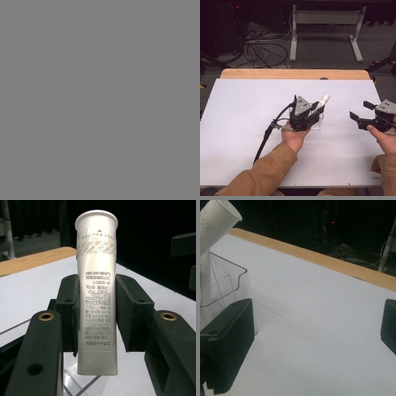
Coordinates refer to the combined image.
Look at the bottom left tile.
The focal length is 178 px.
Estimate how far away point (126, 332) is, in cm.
8.0
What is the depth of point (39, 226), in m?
2.377
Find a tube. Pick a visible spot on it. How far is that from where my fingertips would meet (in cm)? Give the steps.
Where the fingertips would meet: at (100, 308), depth ≈ 11.2 cm
Tube: at (96, 282), depth ≈ 8.8 cm
Forward = object depth − fingertip depth = 8.8 − 11.2 = -2.4 cm
Right of the fingertips ≈ -0.4 cm
Down from the fingertips ≈ -1.4 cm
Total distance = √(forward² + right² + down²) = √((-2.4)² + (-0.4)² + (-1.4)²) = 2.8 cm
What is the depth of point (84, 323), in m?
0.089
